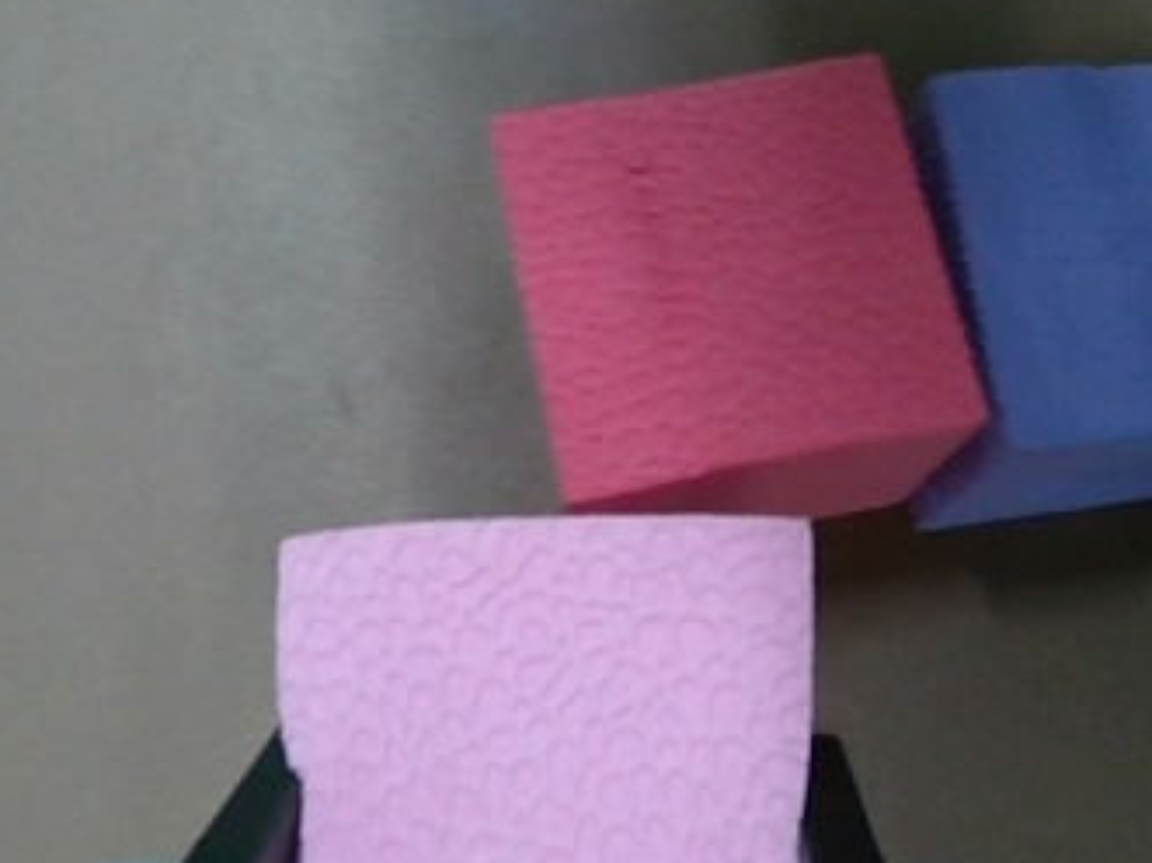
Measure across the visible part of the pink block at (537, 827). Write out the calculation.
Physical size: about 5.0 cm
Opposite edges: (303, 823), (797, 833)
Apparent size = sqrt((797 - 303)^2 + (833 - 823)^2) = 494 px
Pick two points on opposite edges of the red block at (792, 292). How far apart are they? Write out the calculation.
Physical size: about 5.9 cm
Opposite edges: (532, 339), (943, 266)
Apparent size = sqrt((943 - 532)^2 + (339 - 266)^2) = 417 px
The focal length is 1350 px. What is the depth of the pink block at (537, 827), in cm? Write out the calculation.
Depth = focal length * physical size / apparent size = 1350 * 5.0 / 494 = 13.7 cm
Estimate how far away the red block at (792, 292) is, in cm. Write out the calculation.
Depth = focal length * physical size / apparent size = 1350 * 5.9 / 417 = 19.1 cm
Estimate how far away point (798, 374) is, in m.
0.186
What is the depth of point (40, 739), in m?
0.224
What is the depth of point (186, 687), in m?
0.227
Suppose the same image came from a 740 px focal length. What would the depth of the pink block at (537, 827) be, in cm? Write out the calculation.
Depth = focal length * physical size / apparent size = 740 * 5.0 / 494 = 7.5 cm
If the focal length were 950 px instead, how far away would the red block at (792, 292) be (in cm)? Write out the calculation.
Depth = focal length * physical size / apparent size = 950 * 5.9 / 417 = 13.4 cm
